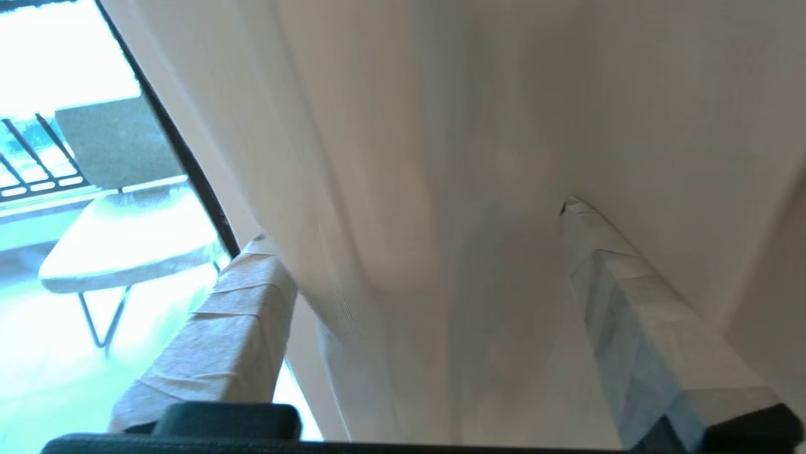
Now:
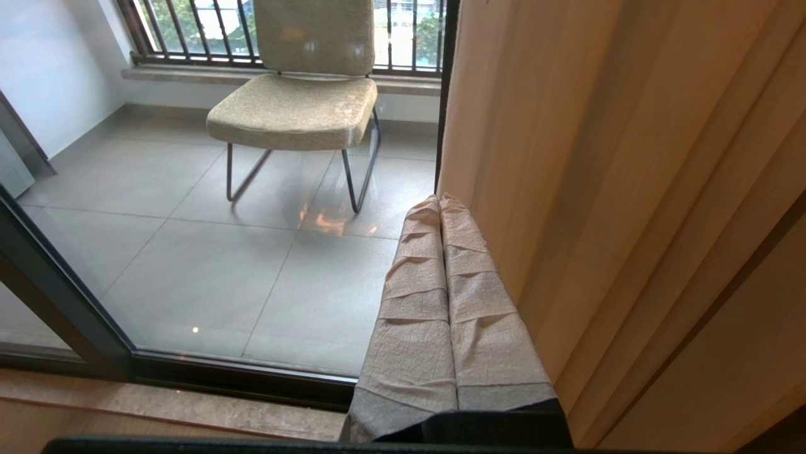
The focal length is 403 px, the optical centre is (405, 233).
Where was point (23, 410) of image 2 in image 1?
out of view
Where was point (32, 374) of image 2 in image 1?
out of view
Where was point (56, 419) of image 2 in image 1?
out of view
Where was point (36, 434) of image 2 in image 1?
out of view
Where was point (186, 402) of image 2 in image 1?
out of view
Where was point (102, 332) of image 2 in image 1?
out of view
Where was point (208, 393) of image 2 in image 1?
out of view
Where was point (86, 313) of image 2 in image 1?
out of view
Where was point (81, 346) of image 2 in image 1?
out of view
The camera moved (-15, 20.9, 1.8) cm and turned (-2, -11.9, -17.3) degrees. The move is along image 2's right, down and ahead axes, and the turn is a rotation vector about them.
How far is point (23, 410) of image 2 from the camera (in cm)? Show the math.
In image 1: out of view, so can't triangulate
Estimated depth: about 114.8 cm
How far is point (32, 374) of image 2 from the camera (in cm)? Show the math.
In image 1: out of view, so can't triangulate
Estimated depth: about 122.3 cm
